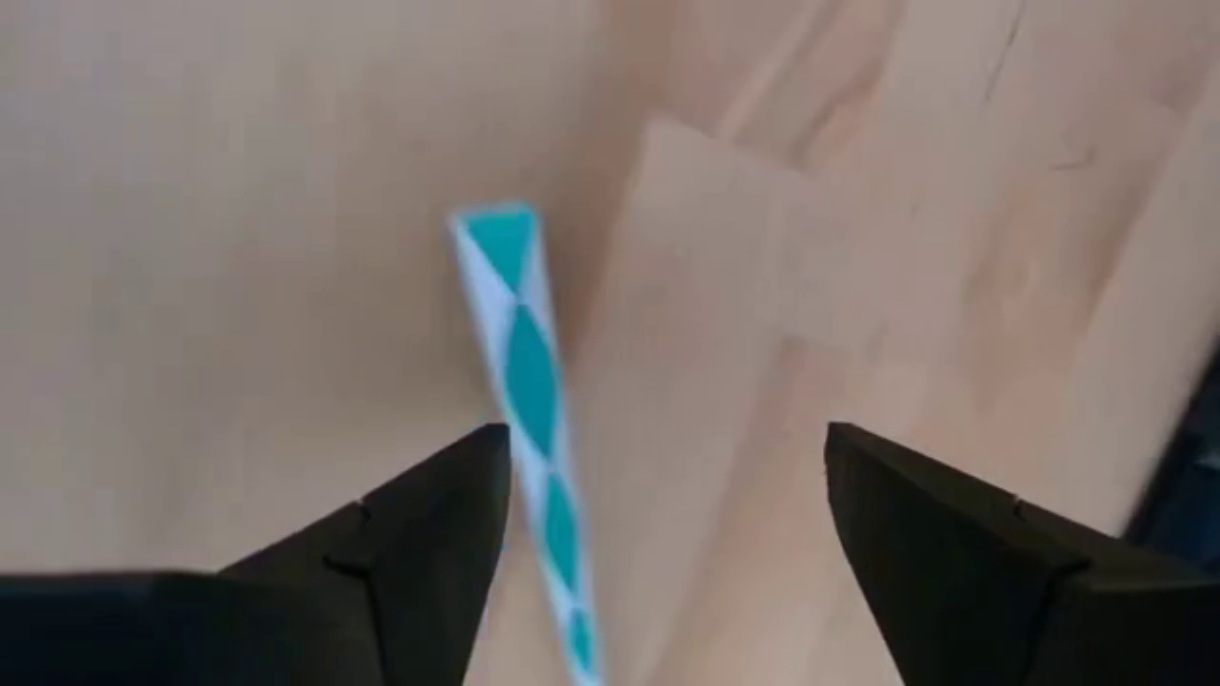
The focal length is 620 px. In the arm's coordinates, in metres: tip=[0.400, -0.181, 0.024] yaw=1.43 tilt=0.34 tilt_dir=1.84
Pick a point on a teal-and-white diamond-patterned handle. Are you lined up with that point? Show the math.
Teal-and-white diamond-patterned handle: at (498, 229)
Going straight down, the gripper lands at: (621, 408)
Error right in the picture ≈ -0.026 m
Error up in the picture ≈ 0.039 m
Picture right, in the arm's axes = (cos(yaw), sin(yaw)) = (cos(1.43), sin(1.43)) = (0.140, 0.990)
Picture up, in the arm's axes = (-sin(yaw), cos(yaw)) = (-0.990, 0.140)
Move = error right · picture right + error up · picture up = -0.026 · (0.140, 0.990) + 0.039 · (-0.990, 0.140) = (-0.042, -0.020) m
New position = tip + move = (0.400, -0.181) + (-0.042, -0.020) = (0.358, -0.201) m
Distance to move = √((-0.042)² + (-0.020)²) = 0.047 m
Lined up (within 0.02 m)? 0.047 ≥ 0.02, so no
